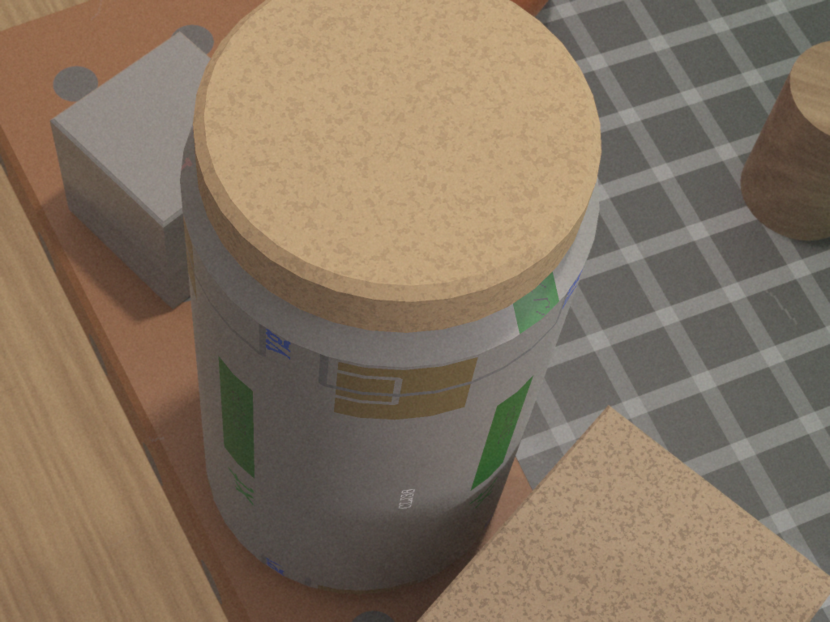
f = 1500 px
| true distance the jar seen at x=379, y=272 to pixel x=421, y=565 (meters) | 0.134 |
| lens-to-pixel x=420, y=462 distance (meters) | 0.304 |
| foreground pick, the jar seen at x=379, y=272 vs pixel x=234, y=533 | jar seen at x=379, y=272 |
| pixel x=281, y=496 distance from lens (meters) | 0.330 |
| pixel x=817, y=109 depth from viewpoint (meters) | 0.405 |
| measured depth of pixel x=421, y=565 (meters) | 0.365 |
